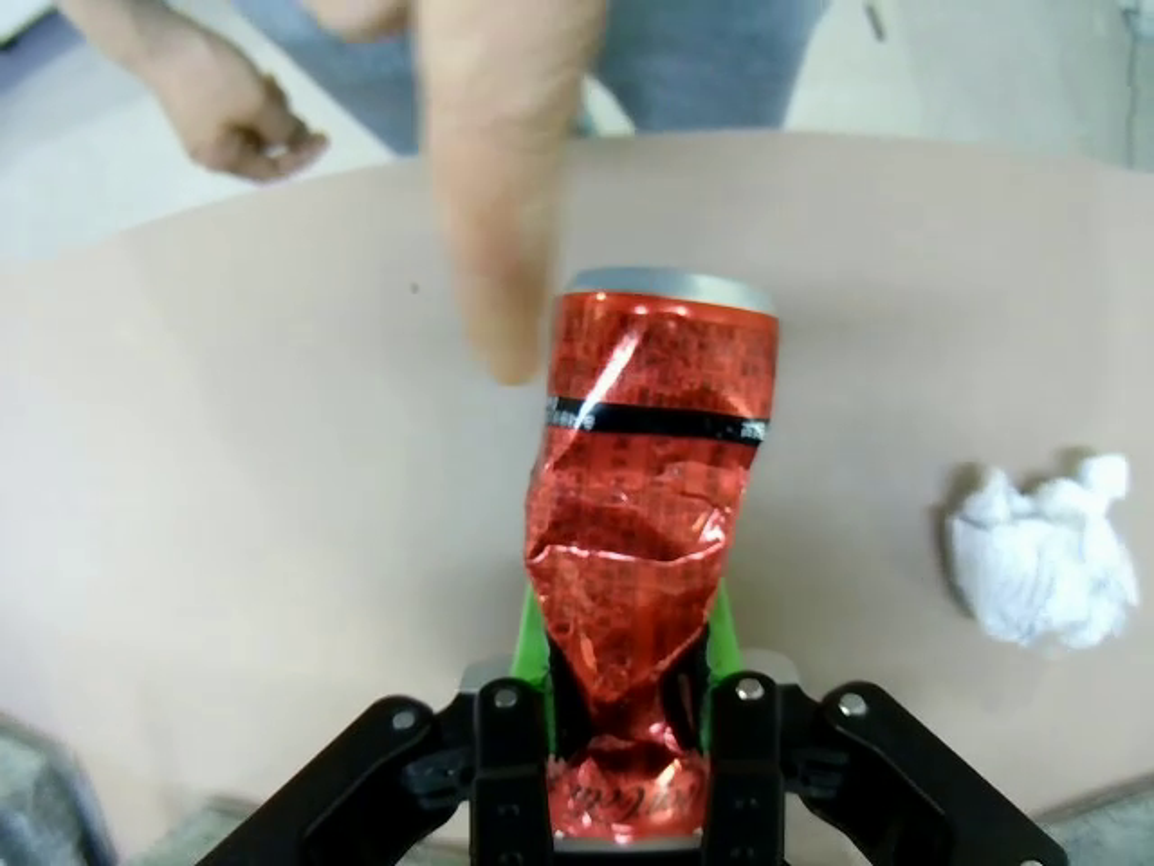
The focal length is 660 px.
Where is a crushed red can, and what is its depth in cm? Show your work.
Pixel: (662, 365)
Opposite edges: (528, 538), (722, 569)
Span in pixels = sqrt((722 - 528)**2 + (569 - 538)**2) = 196 px
True span ~ 4.1 cm
Distance from the camera = focal length * true span / span in pixels = 660 * 4.1 / 196 = 13.8 cm
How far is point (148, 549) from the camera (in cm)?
23.1
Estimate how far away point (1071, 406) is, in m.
0.171
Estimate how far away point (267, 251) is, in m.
0.214
